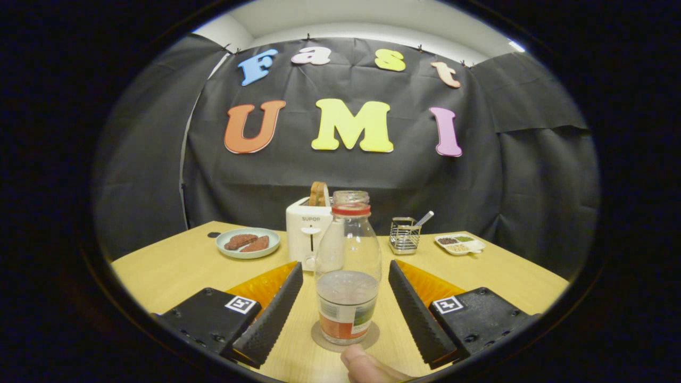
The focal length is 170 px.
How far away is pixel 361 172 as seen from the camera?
0.692 m

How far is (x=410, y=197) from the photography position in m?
0.703

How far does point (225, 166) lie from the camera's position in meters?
0.679

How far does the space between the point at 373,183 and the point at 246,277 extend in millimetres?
577

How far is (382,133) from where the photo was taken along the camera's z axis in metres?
0.693

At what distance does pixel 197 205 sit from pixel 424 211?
115.8cm

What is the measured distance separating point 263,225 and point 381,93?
89.9 centimetres

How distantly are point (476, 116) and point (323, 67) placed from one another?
926 millimetres

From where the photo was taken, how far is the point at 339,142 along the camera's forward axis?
2.267 ft

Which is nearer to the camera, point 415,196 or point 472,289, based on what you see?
point 472,289

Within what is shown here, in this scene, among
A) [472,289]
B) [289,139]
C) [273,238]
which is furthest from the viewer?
[289,139]

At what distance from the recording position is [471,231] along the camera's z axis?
74.1 centimetres

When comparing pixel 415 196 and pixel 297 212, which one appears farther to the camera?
pixel 415 196

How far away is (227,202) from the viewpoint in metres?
0.692

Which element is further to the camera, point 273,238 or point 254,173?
point 254,173

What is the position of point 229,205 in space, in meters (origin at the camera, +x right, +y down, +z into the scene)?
(-0.550, 0.043, 0.694)

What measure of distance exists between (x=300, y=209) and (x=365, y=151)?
458mm

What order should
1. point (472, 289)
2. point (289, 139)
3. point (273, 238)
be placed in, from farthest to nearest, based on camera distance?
1. point (289, 139)
2. point (273, 238)
3. point (472, 289)

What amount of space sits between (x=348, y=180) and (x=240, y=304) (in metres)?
0.649

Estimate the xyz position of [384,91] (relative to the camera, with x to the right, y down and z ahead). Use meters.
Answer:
(0.189, -0.602, 0.694)

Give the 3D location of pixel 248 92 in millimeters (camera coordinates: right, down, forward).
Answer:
(-534, -661, 667)

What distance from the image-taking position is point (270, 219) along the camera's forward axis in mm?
700

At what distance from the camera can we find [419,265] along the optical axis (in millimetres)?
376
